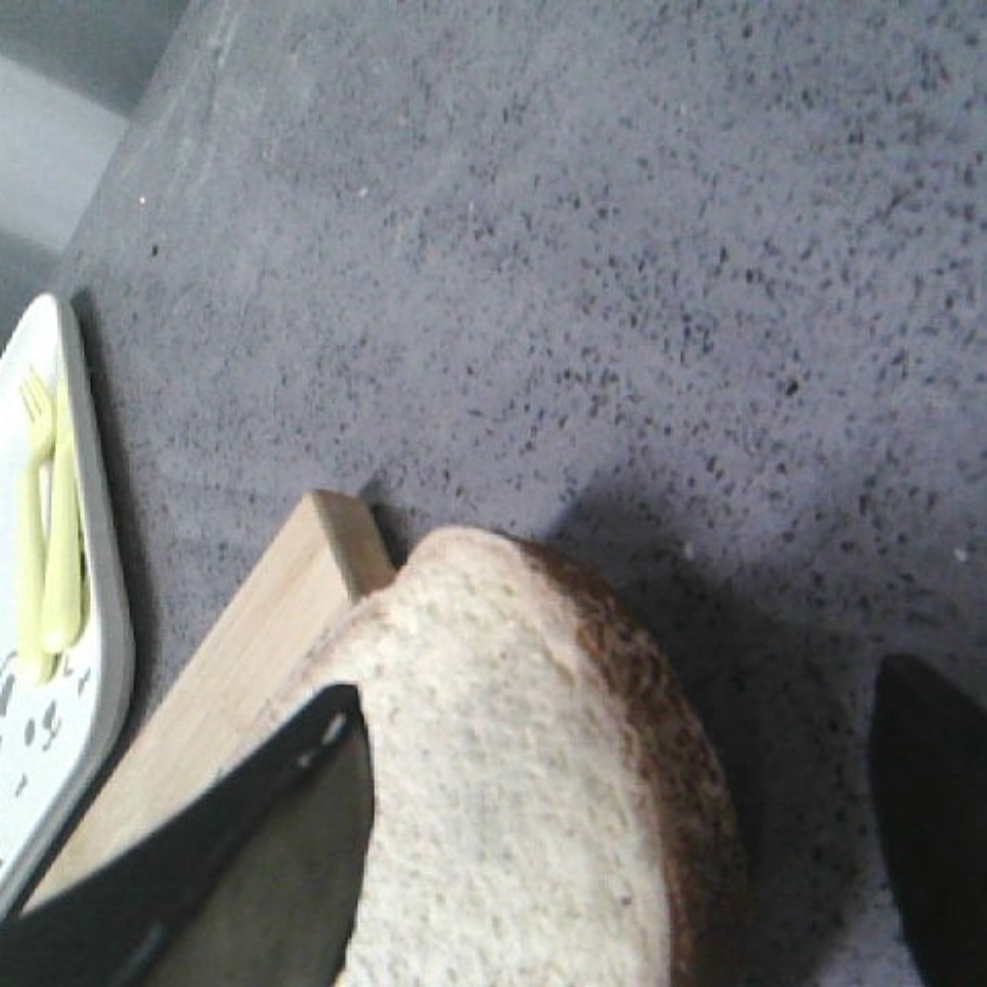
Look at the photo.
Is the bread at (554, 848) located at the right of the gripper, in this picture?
No
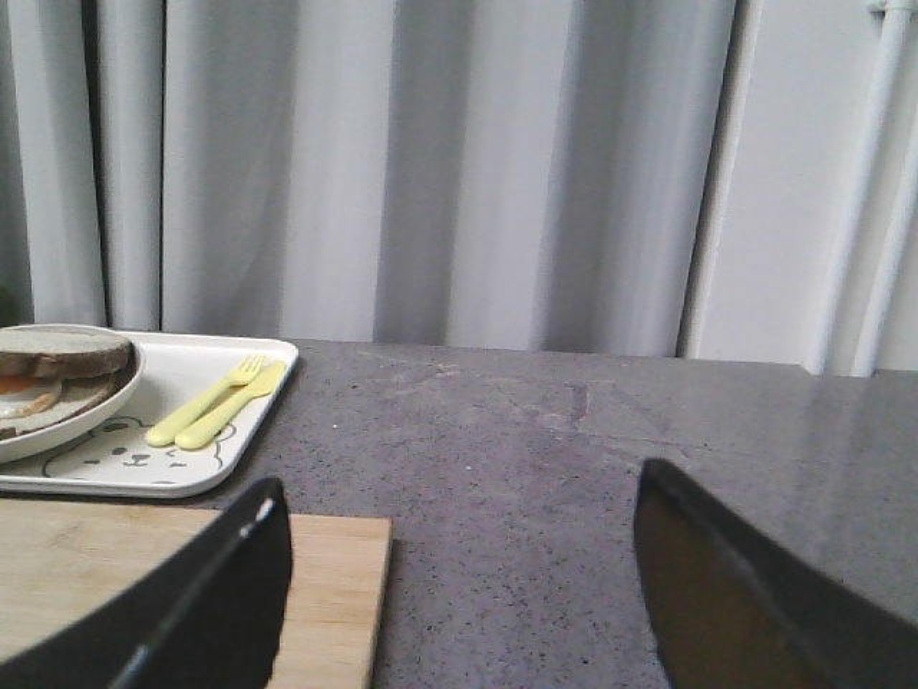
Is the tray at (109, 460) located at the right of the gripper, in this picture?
No
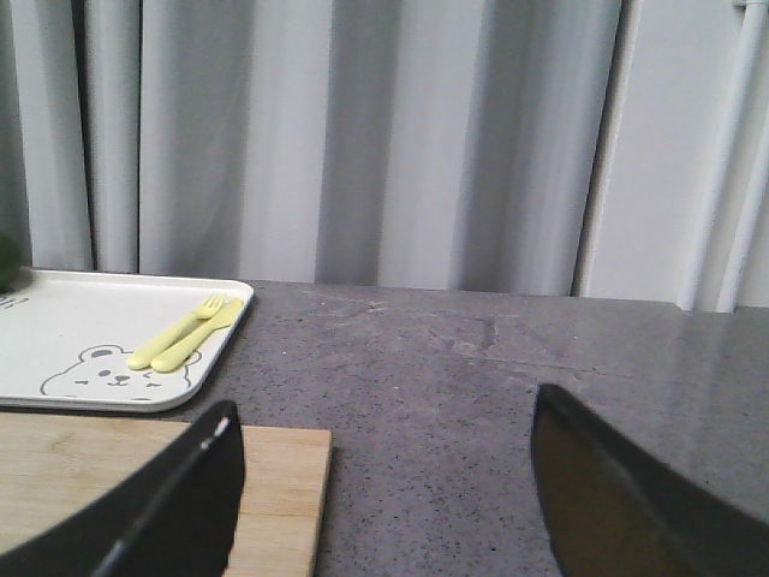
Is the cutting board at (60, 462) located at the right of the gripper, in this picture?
No
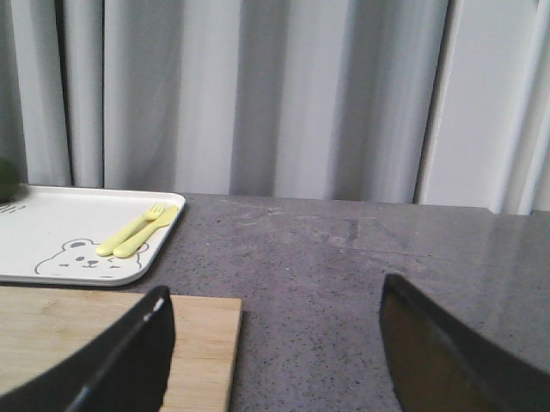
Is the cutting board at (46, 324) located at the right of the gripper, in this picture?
No
